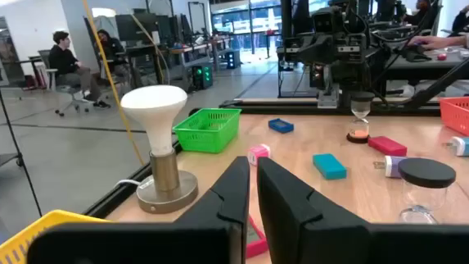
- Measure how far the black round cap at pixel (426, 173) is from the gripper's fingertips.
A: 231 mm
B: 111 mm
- A: 231 mm
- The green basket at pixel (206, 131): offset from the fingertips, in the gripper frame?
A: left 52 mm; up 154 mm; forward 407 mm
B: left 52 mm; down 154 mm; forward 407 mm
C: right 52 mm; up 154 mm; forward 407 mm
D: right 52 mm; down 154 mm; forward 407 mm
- B: left 52 mm; down 154 mm; forward 407 mm
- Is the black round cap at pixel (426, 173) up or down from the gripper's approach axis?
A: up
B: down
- B: down
